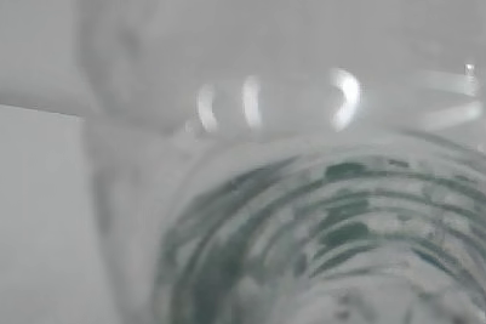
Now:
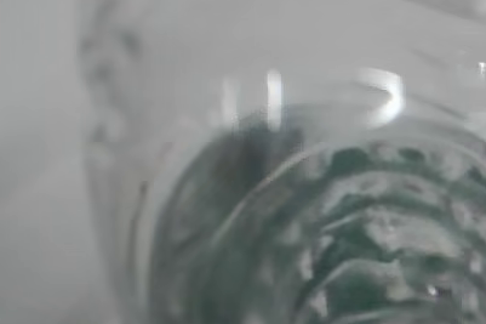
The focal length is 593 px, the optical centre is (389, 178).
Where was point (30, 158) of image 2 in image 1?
out of view
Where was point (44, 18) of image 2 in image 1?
[53, 250]
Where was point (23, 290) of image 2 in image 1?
out of view
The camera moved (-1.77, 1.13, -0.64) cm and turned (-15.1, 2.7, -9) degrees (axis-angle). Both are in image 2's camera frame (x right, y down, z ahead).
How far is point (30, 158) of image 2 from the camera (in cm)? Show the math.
In image 1: out of view, so can't triangulate
Depth by eye ≈ 34.0 cm
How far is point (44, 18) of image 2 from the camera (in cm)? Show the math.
In image 1: (53, 250)
Lens distortion: small
With the camera's turn undone = (53, 250) rotated by (15.1, -2.7, 9) degrees = (15, 35)
Shift in x = 15 - 44 = -29 px
Pixels from centre = 15 - 389 = -374 px
Depth = (focal length × move right - pixels from centre × move ahead) / shift = (593 × (-1.77) - (-374) × (-0.64)) / (-29) = (-1049.61 - 239.36) / (-29) = -1288.97 / (-29) = 44.4 cm
